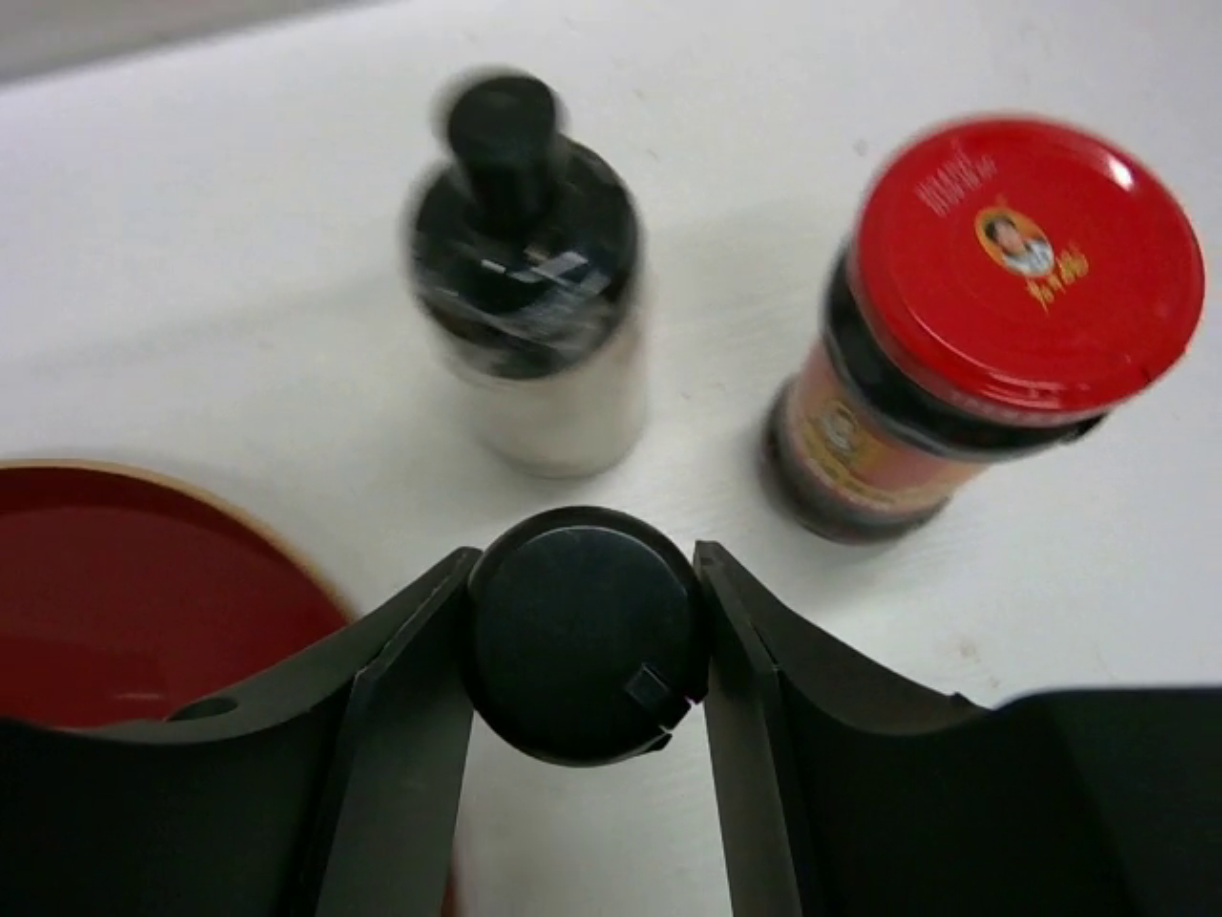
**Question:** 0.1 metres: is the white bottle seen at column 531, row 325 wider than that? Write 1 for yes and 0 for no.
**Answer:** 0

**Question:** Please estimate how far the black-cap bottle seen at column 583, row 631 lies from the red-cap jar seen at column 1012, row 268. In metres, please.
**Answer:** 0.10 metres

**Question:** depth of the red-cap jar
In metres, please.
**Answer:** 0.14 metres

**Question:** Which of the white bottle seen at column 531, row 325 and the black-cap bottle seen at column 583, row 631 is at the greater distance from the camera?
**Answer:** the white bottle

